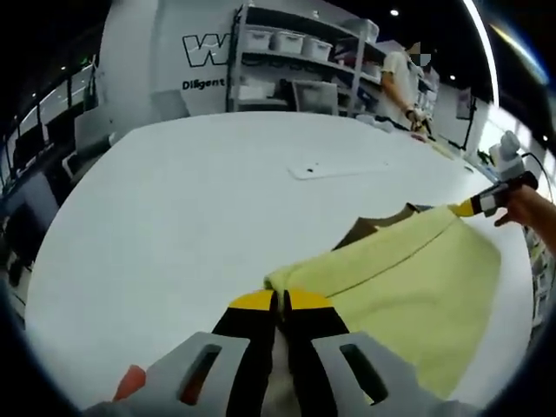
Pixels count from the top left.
> Which has more distance from the camera: the surface at x=187, y=324 or the surface at x=408, y=92? Tell me briefly.
The surface at x=408, y=92, it's more distant.
> Which one is more distant from the lens: the surface at x=263, y=61 or the surface at x=232, y=358? Tell me briefly.
The surface at x=263, y=61 lies farther out.
> In terms of depth, which comes first from the camera: the surface at x=222, y=194 or the surface at x=210, y=241? Tell me briefly.
The surface at x=210, y=241, I think.
> Is the separation between the surface at x=161, y=211 and the camera under 4 in?
no
